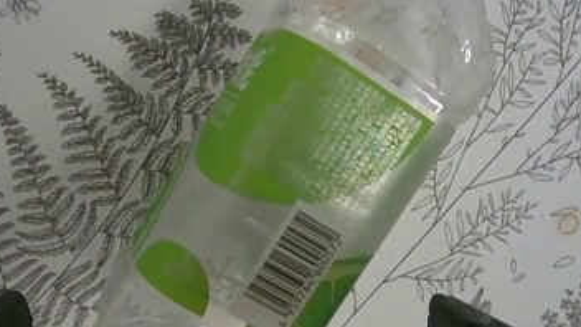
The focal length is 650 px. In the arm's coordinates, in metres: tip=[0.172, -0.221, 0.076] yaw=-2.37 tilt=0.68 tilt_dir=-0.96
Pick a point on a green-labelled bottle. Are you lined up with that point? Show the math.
Green-labelled bottle: pixel (309, 149)
Spot straight below the gripper: (219, 290)
Offset right in the picture ≈ 0.022 m
Offset up in the picture ≈ 0.034 m
Picture right, in the arm's axes = (cos(yaw), sin(yaw)) = (cos(-2.37), sin(-2.37)) = (-0.717, -0.697)
Picture up, in the arm's axes = (-sin(yaw), cos(yaw)) = (0.697, -0.717)
Move = offset right · picture right + offset up · picture up = 0.022 · (-0.717, -0.697) + 0.034 · (0.697, -0.717) = (0.008, -0.040) m
New position = tip + move = (0.172, -0.221) + (0.008, -0.040) = (0.180, -0.261) m
Length of the move = √(0.008² + (-0.040)²) = 0.041 m
Lined up (within 0.02 m)? 0.041 ≥ 0.02, so no
